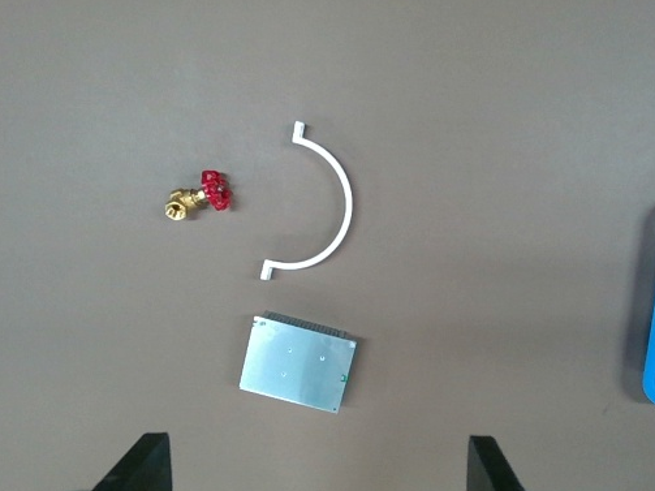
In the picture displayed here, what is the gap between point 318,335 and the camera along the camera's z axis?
2.035 feet

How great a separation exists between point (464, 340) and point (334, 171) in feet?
0.899

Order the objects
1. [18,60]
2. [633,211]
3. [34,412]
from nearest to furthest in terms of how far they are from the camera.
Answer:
1. [633,211]
2. [18,60]
3. [34,412]

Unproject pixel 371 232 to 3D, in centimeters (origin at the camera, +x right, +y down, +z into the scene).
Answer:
(5.7, -1.6, 63.9)

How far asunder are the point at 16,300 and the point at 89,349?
11.6cm

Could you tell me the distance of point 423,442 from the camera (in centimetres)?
66.1

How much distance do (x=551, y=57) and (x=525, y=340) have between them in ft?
1.148

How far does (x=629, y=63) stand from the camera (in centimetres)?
59.5

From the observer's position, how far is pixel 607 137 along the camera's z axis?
0.605m

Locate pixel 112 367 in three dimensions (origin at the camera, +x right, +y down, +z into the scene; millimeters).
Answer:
(-290, 166, 685)

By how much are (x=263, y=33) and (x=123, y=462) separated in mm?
587

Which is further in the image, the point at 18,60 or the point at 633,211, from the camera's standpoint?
the point at 18,60

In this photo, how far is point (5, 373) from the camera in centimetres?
69.7

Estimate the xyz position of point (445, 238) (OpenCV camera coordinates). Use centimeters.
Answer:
(15.0, -0.8, 63.2)

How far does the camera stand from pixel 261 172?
64.3 centimetres

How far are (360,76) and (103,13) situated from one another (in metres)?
0.322

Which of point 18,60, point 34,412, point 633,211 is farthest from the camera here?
point 34,412

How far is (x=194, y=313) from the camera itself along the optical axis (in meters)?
0.668

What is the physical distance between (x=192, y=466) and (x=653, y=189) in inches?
27.77

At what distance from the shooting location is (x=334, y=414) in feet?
2.184

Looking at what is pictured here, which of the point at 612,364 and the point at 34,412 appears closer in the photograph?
the point at 612,364

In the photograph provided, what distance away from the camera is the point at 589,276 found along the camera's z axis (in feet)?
2.044

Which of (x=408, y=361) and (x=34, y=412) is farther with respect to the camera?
(x=34, y=412)
